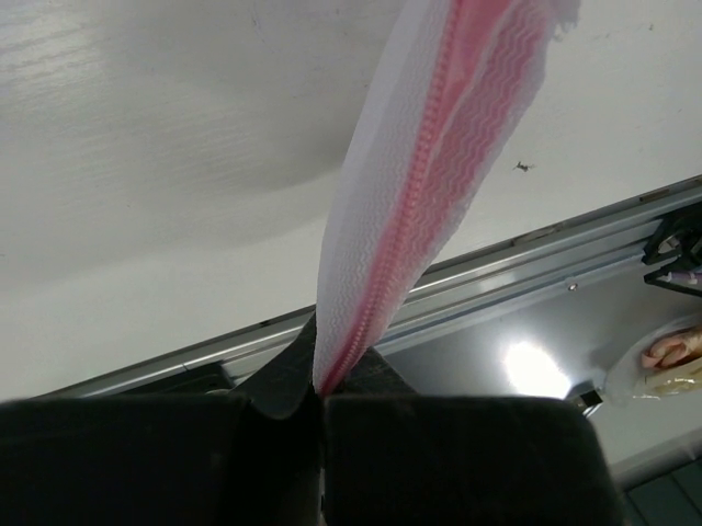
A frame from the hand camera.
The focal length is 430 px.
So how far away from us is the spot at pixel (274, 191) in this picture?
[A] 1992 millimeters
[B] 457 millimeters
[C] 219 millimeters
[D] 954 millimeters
C

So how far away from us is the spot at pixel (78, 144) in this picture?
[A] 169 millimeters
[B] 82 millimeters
A

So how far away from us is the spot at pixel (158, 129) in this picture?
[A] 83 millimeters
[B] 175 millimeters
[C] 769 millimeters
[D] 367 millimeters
B

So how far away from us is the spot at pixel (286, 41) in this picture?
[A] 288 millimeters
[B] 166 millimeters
B

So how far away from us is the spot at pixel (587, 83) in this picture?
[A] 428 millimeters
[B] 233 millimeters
B

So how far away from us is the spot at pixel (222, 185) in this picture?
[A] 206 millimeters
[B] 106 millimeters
A

